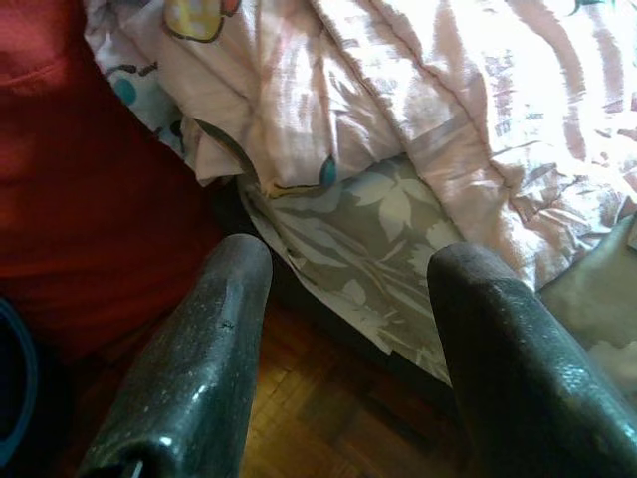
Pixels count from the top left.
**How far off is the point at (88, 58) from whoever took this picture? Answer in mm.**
approx. 429 mm

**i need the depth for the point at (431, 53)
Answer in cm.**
approx. 33.0 cm

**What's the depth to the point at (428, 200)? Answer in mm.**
approx. 345 mm

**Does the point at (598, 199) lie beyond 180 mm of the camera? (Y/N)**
Y

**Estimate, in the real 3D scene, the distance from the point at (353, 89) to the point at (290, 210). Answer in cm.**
approx. 15.8 cm

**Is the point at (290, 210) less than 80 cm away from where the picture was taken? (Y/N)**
Y

